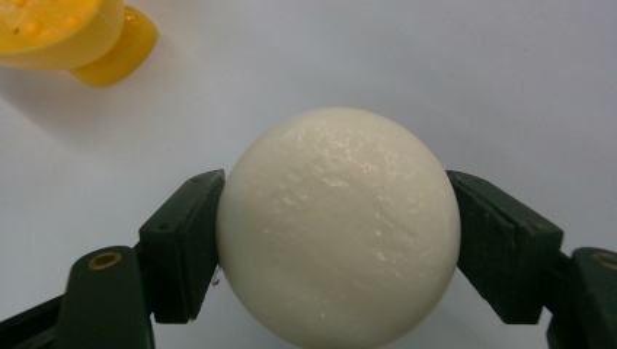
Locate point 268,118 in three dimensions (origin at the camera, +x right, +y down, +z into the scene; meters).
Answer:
(-0.020, -0.028, 0.159)

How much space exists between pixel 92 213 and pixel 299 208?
14.1 centimetres

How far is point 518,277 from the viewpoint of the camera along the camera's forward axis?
6.6cm

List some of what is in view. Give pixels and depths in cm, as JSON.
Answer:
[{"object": "bowl", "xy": [69, 34], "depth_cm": 11.9}, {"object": "white ball", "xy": [338, 224], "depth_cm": 7.3}]

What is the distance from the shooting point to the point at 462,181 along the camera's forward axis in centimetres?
8.6

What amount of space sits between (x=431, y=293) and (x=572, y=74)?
136 millimetres

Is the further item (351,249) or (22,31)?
(22,31)

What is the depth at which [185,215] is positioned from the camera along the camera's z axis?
0.229 ft

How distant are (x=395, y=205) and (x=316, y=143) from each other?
0.077 ft

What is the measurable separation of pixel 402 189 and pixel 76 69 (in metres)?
0.17

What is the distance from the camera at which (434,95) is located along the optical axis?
0.492ft

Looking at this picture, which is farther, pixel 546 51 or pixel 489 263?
pixel 546 51

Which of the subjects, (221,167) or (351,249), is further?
(221,167)

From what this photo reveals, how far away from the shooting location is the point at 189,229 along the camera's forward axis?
6.8cm

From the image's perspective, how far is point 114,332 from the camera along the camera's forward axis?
0.05 m

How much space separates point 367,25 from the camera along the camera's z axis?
0.16 meters

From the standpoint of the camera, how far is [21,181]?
171 mm

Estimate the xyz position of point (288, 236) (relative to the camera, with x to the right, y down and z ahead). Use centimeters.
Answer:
(-0.4, 1.5, 7.5)
